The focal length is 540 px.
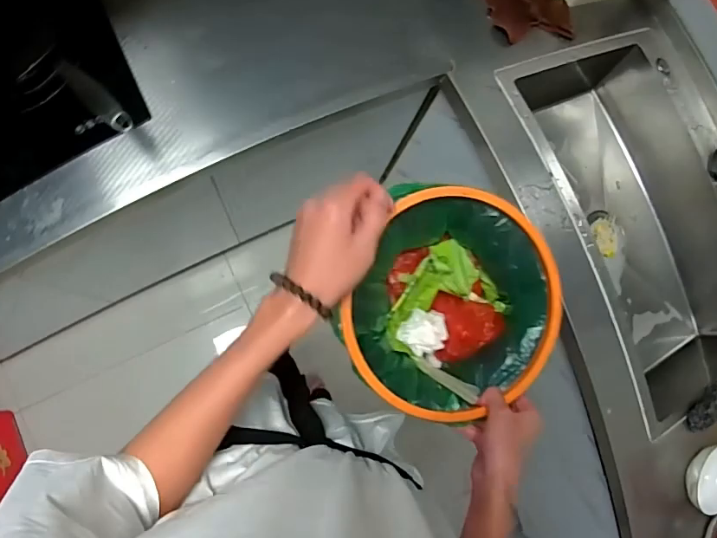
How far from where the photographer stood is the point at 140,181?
73.8 centimetres

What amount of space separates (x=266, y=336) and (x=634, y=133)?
972 mm

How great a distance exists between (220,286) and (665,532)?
4.219 feet

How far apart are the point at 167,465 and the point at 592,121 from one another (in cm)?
108.8

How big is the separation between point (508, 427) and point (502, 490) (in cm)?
6.3

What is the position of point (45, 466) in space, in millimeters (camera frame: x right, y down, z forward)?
(-257, 163, 366)

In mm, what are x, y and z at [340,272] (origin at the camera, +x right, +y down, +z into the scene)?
(-15, 3, 452)

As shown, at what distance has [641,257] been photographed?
41.25 inches

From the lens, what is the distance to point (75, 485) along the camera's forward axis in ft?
1.044

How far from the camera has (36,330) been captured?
4.019 ft

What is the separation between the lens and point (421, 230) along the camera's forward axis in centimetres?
56.6

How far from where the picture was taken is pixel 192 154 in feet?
2.472

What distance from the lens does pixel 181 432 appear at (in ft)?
1.365

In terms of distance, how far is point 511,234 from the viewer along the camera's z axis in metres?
0.569

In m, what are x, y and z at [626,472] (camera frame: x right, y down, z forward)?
(0.495, 0.336, 0.819)

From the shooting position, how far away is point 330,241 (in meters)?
0.448

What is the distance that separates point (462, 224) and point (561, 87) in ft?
1.838

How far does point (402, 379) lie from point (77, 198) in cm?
53.8
